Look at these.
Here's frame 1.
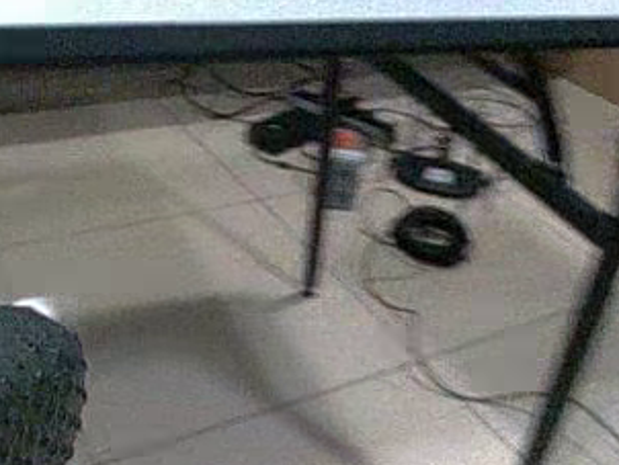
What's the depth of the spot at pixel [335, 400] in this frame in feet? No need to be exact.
4
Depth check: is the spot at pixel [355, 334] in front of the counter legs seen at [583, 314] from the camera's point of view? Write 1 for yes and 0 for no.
0
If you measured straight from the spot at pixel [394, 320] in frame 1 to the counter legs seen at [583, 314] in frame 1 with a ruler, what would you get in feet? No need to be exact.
2
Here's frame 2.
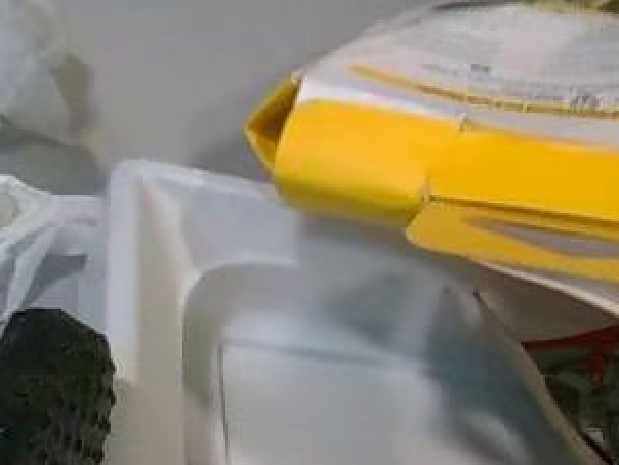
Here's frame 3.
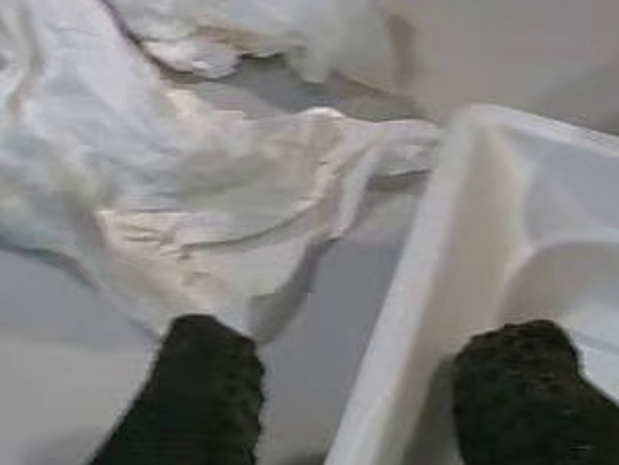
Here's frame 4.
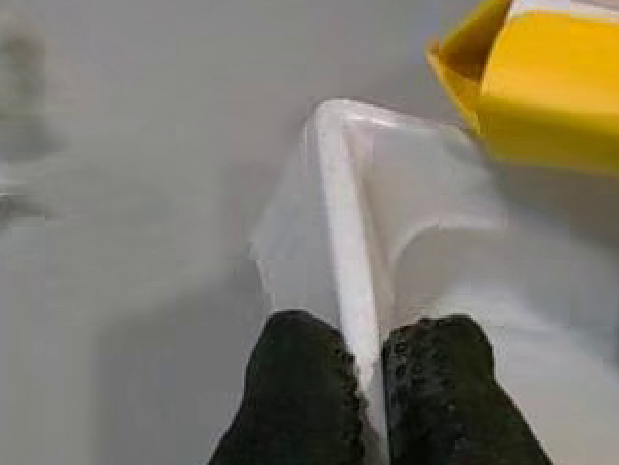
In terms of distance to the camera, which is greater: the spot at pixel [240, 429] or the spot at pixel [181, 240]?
spot at pixel [181, 240]
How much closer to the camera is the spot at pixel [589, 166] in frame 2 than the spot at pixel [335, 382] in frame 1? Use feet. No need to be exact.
4
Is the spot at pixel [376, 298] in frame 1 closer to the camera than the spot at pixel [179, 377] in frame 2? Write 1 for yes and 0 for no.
0
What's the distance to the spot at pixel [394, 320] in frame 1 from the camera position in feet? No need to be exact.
4
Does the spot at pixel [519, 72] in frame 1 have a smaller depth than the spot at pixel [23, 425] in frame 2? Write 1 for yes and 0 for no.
0
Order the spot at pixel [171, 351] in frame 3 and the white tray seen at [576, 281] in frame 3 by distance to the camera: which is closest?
spot at pixel [171, 351] in frame 3
